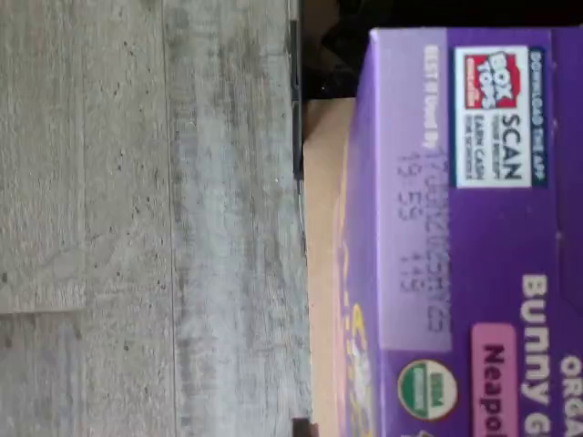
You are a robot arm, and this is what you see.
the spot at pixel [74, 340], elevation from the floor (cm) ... 0.0
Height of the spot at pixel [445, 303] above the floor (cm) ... 27.5
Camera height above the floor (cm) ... 36.9
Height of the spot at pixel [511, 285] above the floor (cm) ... 27.6
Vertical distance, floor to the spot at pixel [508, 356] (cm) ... 27.6
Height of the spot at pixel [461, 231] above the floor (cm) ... 27.5
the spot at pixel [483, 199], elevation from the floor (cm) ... 27.6
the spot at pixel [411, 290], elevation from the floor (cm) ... 27.4
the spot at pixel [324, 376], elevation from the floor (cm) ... 7.3
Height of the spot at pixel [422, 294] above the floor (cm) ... 27.4
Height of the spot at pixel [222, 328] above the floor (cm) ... 0.0
